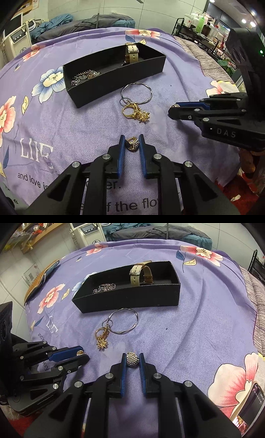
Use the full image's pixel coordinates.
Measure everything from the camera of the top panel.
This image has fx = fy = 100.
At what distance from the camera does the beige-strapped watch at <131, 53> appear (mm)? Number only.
162

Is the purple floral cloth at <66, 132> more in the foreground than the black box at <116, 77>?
Yep.

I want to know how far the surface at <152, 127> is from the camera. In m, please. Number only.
0.137

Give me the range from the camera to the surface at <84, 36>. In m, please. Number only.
0.320

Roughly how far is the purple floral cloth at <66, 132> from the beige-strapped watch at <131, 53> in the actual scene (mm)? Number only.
171

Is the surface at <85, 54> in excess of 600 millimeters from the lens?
Nope.

